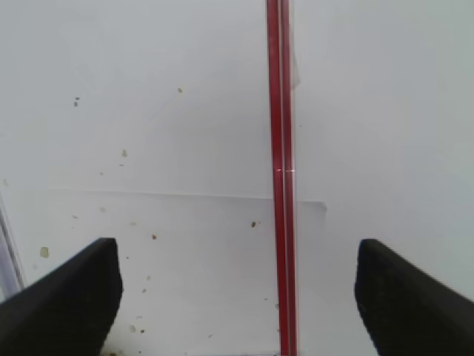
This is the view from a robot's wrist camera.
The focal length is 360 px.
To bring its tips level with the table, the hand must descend 8.3 cm.
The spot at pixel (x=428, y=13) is 0.0 cm above the table.
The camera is 18.5 cm above the table.
